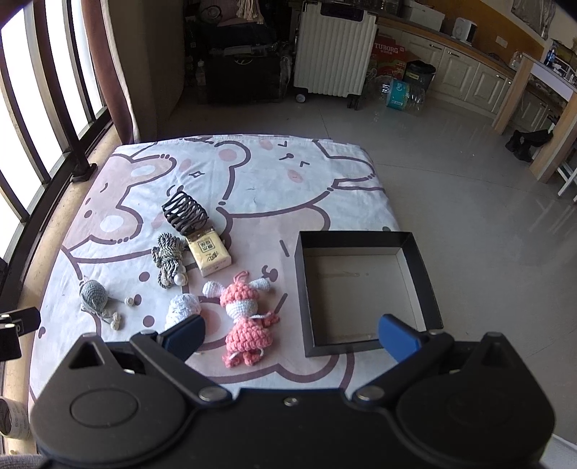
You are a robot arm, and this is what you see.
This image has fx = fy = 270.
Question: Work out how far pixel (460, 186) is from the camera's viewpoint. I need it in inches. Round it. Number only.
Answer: 38

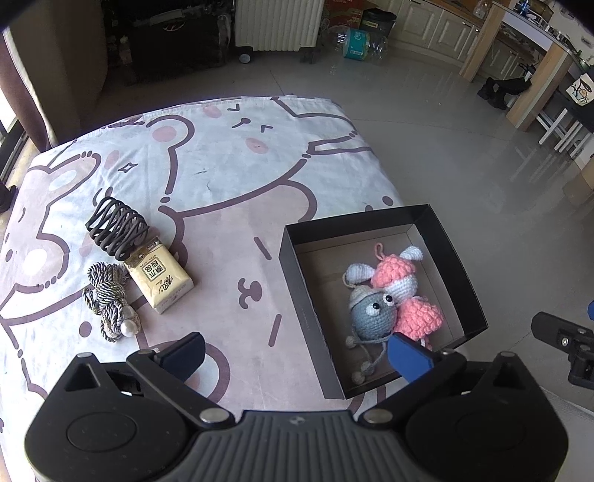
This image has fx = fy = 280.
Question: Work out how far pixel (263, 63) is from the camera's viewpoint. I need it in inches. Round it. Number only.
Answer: 36

